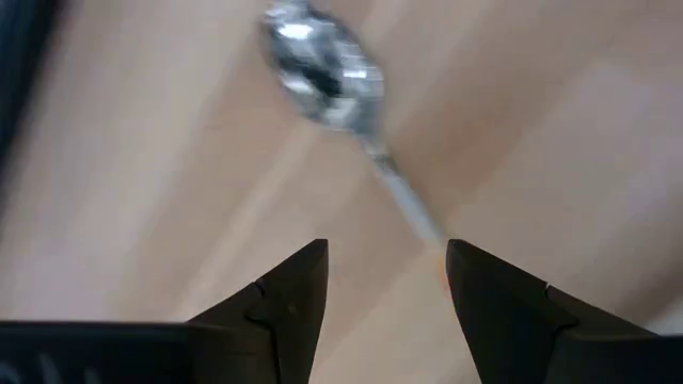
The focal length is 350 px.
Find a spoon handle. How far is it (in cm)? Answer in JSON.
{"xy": [423, 223], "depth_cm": 18.8}
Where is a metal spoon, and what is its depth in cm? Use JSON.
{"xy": [331, 76], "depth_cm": 16.7}
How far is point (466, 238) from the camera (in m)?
0.185
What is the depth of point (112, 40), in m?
0.197
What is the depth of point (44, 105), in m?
0.218
